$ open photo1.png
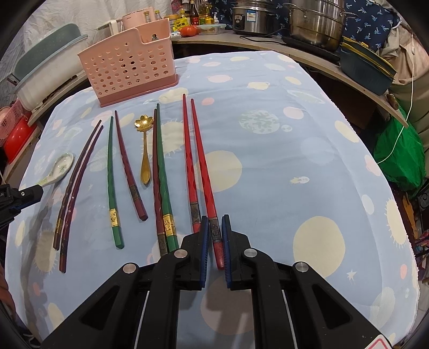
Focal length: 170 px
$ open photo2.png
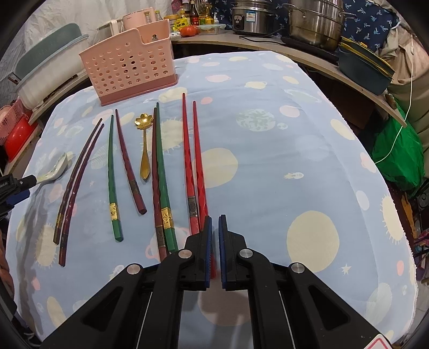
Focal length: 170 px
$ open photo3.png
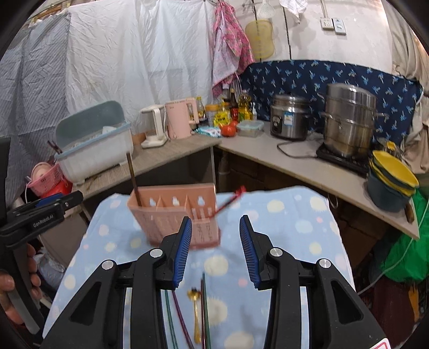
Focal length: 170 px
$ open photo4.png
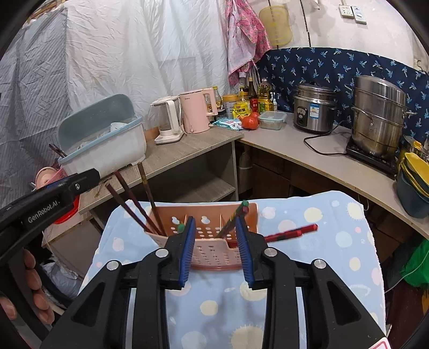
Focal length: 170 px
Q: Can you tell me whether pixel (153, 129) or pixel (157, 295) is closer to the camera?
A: Pixel (157, 295)
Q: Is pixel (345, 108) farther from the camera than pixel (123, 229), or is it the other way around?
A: Pixel (345, 108)
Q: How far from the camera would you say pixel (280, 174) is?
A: 846mm
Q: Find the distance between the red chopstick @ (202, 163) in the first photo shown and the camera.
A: 168mm
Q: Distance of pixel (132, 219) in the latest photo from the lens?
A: 447mm
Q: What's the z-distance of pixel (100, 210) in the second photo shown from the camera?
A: 147mm
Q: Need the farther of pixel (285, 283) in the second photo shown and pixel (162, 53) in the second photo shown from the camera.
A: Pixel (162, 53) in the second photo shown
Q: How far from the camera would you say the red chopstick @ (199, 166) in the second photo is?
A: 170mm
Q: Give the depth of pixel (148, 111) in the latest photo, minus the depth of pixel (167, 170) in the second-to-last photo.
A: -371mm
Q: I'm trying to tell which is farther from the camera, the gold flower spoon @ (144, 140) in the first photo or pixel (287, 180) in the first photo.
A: The gold flower spoon @ (144, 140) in the first photo
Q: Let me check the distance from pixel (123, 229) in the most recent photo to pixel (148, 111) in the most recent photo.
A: 681mm
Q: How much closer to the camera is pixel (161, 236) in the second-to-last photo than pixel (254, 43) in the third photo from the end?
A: 132mm
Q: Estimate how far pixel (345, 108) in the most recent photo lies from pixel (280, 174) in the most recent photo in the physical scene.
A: 649mm
